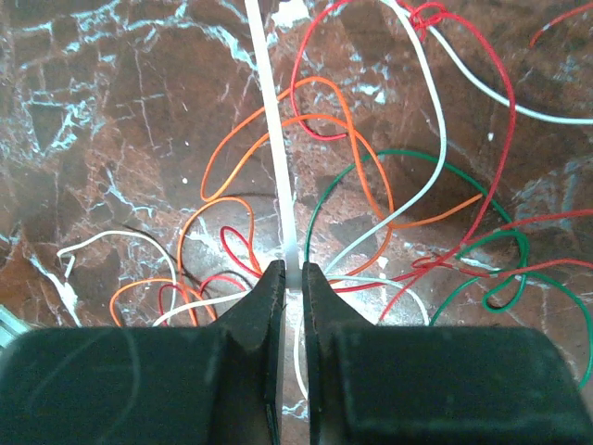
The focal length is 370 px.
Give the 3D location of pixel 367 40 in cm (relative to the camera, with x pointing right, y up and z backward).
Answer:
(3.6, 9.6, -18.7)

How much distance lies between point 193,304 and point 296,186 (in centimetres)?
12.0

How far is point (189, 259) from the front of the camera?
257mm

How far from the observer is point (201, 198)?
0.244 metres

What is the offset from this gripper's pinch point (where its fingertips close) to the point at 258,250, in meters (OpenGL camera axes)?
(-0.020, 0.002, -0.085)

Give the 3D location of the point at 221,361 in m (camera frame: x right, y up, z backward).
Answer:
(-0.008, -0.014, -0.038)

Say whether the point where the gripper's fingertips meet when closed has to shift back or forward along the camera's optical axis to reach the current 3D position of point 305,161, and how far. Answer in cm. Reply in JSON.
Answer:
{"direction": "forward", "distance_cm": 6.3}

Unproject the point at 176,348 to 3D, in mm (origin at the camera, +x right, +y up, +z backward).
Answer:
(-11, -11, -33)

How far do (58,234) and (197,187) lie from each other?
6.04 inches

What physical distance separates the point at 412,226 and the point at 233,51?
147 millimetres

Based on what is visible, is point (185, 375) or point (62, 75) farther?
point (62, 75)

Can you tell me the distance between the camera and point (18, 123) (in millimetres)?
301

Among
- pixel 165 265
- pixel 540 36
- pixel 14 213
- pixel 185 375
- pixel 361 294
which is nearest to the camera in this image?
pixel 185 375

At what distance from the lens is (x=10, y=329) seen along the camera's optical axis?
35.8 centimetres

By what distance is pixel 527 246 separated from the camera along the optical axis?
0.176 meters

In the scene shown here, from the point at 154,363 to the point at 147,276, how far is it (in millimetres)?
265

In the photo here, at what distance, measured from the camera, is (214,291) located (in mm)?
253

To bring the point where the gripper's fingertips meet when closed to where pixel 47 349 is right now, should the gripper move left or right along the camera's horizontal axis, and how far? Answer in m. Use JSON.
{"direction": "left", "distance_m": 0.017}

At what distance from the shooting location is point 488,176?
0.177 meters

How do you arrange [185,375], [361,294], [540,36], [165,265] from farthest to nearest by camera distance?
[165,265]
[361,294]
[540,36]
[185,375]

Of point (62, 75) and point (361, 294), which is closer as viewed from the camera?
point (361, 294)

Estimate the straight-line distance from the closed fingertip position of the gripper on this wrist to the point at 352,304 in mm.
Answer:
82

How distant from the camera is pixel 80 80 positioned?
267 millimetres

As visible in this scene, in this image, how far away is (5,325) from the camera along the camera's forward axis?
360mm

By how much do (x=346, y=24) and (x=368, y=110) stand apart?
46 mm

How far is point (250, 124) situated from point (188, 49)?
0.065 metres
